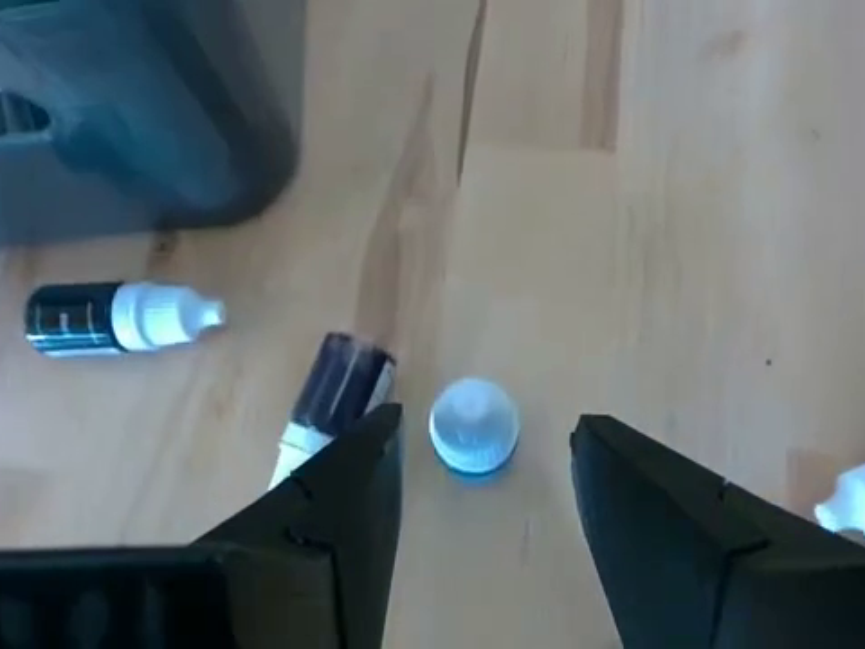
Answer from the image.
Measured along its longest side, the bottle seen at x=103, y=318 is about 5 centimetres.
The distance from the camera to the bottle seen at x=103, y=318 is 14 centimetres.
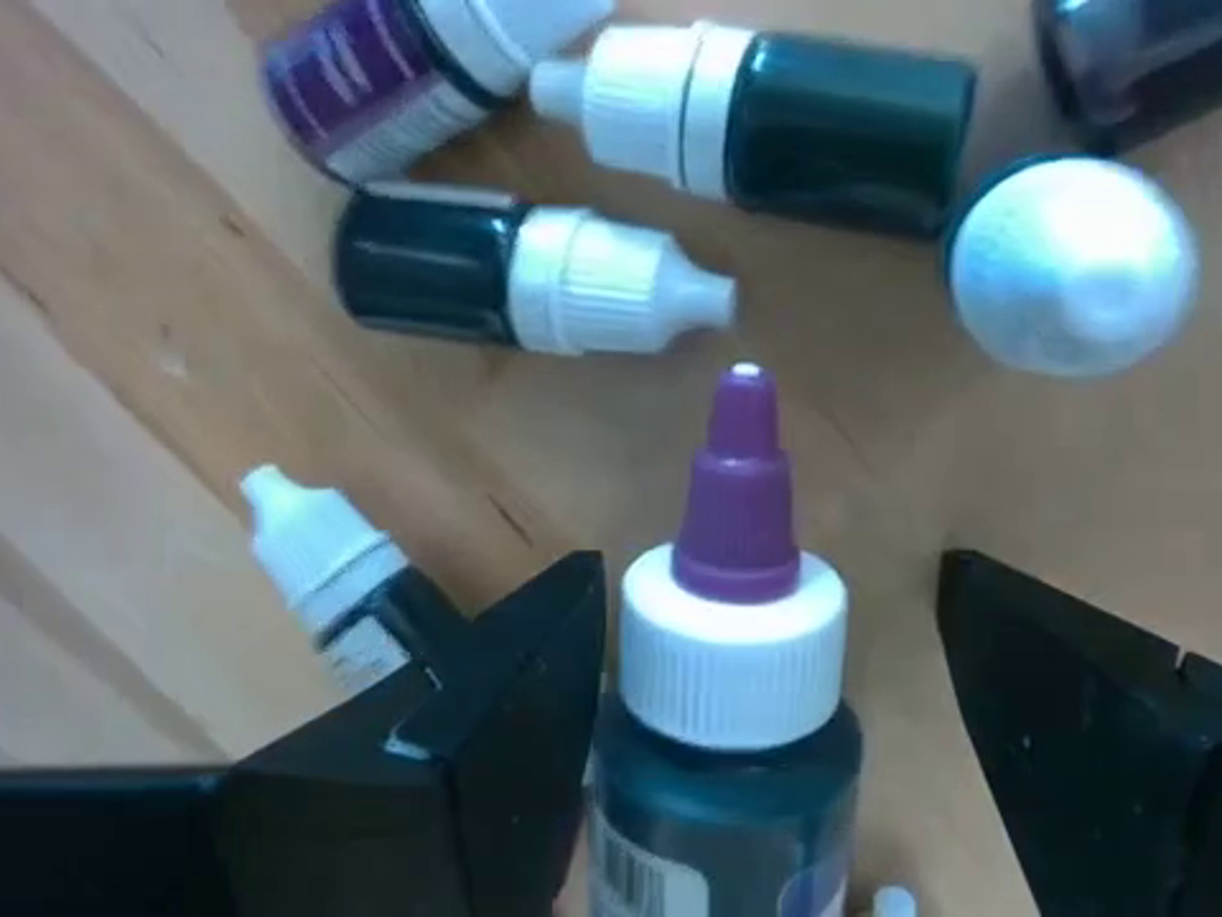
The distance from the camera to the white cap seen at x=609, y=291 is 9 centimetres.
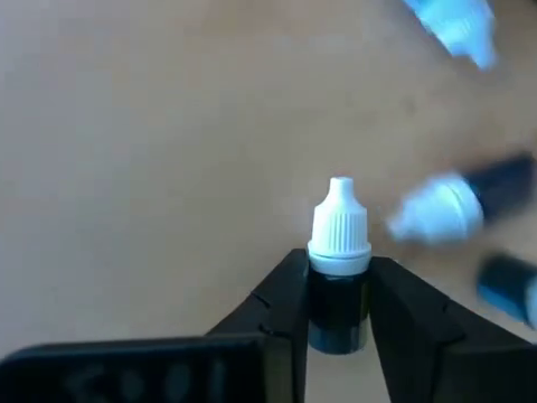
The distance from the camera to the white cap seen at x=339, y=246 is 8 centimetres.
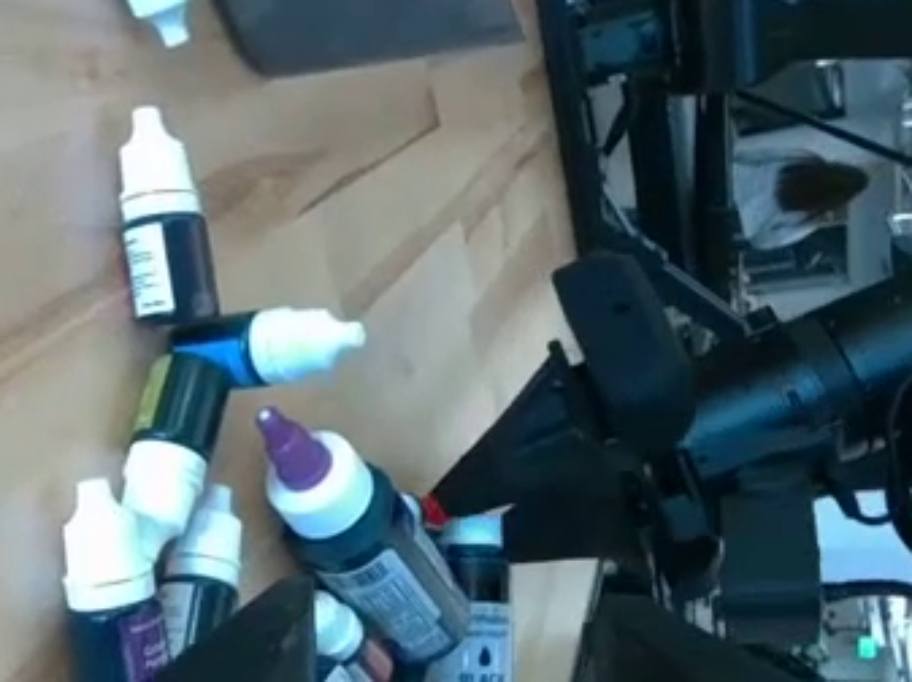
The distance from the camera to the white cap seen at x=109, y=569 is 14 centimetres.
